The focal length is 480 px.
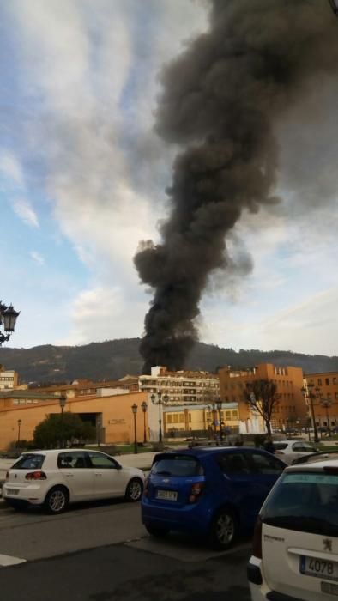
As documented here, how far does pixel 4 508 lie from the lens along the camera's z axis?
35.4 feet

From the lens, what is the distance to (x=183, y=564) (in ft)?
19.2

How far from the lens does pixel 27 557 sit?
6.29m

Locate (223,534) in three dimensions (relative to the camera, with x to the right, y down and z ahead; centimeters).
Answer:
(75, 320, 654)

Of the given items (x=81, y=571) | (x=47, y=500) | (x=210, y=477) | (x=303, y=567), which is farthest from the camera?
(x=47, y=500)

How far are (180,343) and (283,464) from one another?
223 feet

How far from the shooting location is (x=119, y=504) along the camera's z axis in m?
11.0

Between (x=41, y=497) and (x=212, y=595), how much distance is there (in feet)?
18.9

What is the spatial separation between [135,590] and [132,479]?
6596 mm

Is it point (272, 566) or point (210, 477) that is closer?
point (272, 566)

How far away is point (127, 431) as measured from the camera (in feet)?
196

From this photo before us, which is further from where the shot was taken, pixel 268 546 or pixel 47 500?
pixel 47 500

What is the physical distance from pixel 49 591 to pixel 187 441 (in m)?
48.6

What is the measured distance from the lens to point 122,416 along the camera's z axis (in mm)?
60094

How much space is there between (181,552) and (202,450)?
1459mm

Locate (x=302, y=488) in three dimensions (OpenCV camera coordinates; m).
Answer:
(1.03, 1.44, 3.68)

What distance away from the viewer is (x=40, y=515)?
9.77m

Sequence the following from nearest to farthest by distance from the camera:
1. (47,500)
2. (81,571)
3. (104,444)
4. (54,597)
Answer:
(54,597)
(81,571)
(47,500)
(104,444)

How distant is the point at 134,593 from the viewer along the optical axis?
15.8 feet

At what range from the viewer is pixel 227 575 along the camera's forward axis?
17.6 feet

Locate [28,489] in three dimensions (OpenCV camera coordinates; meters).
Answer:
(-2.83, 3.81, 9.63)

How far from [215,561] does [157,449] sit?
102 feet

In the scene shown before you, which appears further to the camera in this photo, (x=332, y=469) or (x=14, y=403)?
(x=14, y=403)
